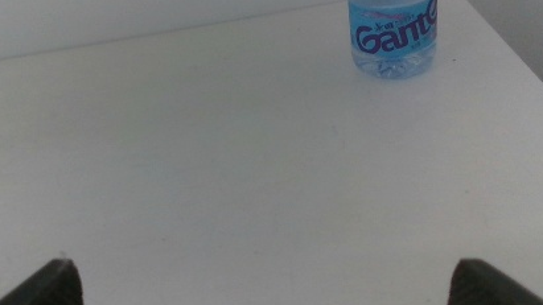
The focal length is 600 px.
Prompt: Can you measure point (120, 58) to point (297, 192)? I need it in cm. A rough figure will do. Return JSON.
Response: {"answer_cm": 28}

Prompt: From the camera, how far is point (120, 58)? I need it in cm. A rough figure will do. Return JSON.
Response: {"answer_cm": 57}

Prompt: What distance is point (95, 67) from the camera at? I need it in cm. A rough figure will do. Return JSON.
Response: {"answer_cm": 56}

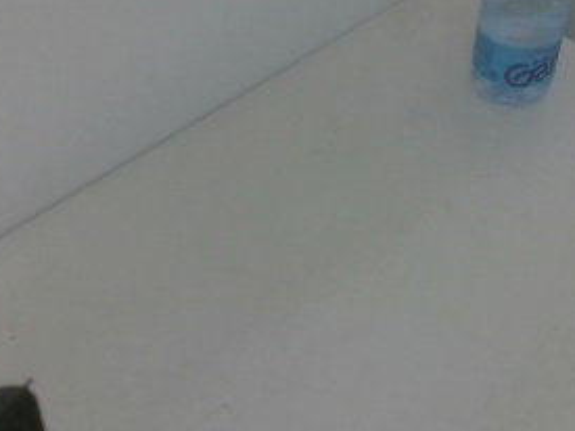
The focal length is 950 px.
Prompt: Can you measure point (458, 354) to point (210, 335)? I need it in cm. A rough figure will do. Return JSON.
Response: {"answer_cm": 16}

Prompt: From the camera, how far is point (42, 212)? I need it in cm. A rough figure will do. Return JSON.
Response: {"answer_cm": 70}

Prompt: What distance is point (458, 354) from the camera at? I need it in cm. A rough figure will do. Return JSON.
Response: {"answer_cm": 60}

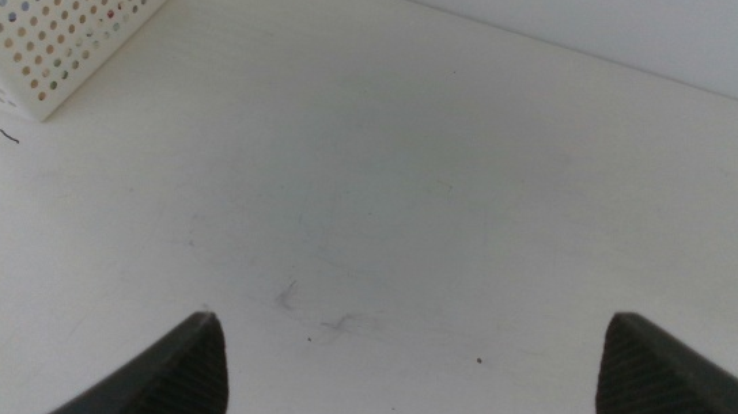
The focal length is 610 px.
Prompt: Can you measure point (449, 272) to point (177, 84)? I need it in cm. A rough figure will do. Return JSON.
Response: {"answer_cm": 33}

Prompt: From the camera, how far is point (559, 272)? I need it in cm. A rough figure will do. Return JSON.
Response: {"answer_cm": 47}

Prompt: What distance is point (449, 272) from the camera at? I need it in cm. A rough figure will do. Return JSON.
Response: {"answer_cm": 48}

